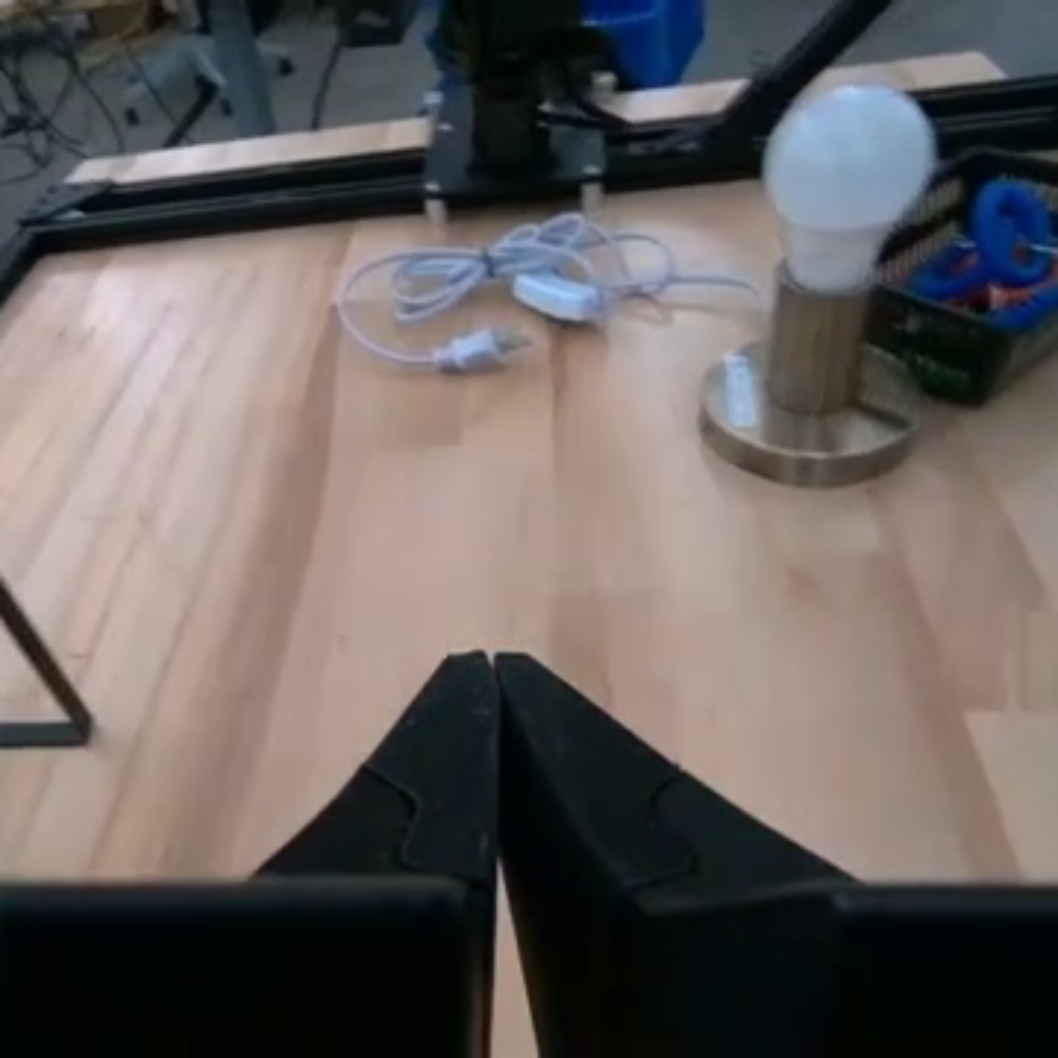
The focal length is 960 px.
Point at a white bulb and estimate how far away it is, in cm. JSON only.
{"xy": [853, 142], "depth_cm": 35.2}
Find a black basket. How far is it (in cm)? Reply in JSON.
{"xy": [965, 354], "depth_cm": 42.5}
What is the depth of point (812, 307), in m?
0.401
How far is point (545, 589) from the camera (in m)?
0.402
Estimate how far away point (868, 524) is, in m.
0.399
